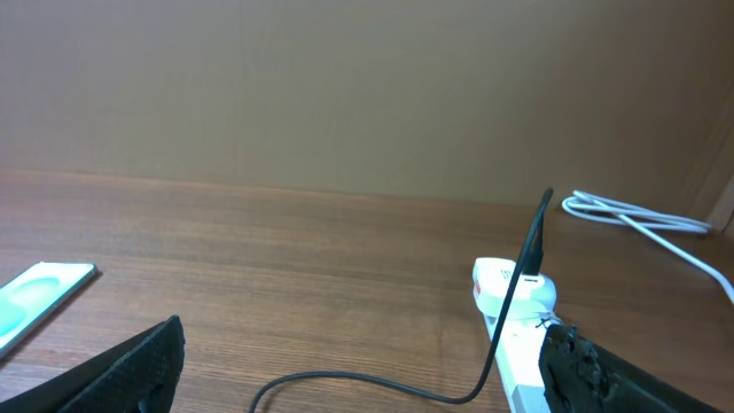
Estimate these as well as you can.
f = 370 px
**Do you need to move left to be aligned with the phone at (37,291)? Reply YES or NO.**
YES.

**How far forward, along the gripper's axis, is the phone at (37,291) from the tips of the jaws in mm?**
Around 221mm.

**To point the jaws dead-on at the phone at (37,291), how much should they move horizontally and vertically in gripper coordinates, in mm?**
324mm left / 158mm down.

